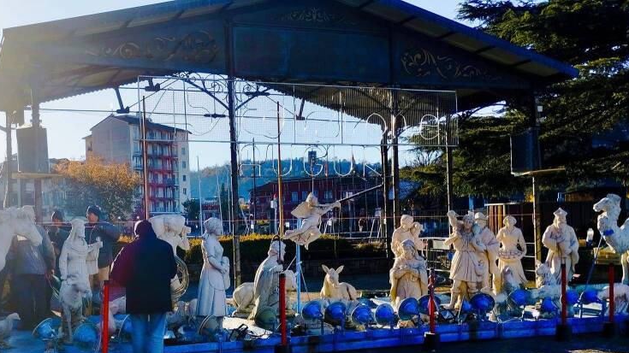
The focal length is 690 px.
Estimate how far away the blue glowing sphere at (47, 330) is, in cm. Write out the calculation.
Edges: (33, 331), (61, 331)
Physical size ~ 34.9 cm
Size in pixels = 61 - 33 = 28 px
Depth = focal length * physical size / size in pixels = 690 * 34.9 / 28 = 860.0 cm
